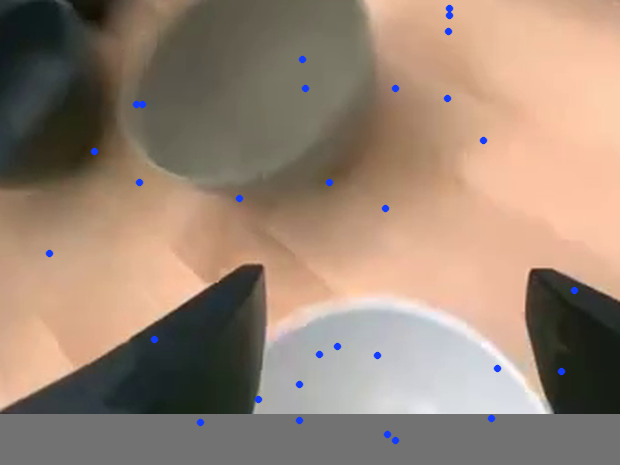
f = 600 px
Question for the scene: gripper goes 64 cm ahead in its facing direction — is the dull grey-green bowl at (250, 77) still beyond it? No.
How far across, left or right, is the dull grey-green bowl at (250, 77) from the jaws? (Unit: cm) 7.7 cm to the left.
